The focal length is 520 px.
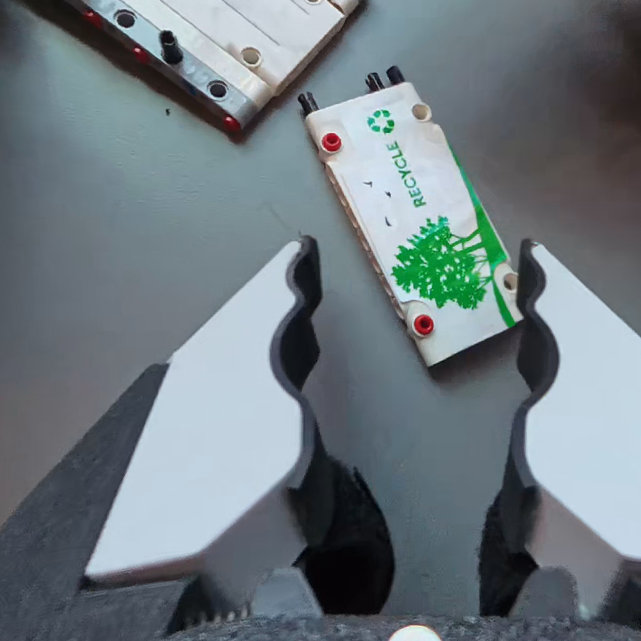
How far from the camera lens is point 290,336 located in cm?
10.4

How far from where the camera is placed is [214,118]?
173mm

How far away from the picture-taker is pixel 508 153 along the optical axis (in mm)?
172

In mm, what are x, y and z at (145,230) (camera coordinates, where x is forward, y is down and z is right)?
(165, -27, -49)

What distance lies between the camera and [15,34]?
0.18 metres

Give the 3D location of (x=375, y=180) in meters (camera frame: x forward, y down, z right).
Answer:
(0.163, -0.046, 0.019)

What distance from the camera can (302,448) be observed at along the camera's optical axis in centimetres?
7.9

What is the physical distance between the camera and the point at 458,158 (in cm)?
17.3

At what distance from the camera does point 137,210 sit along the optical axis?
0.17 m

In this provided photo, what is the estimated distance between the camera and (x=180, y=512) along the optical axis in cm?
7.3
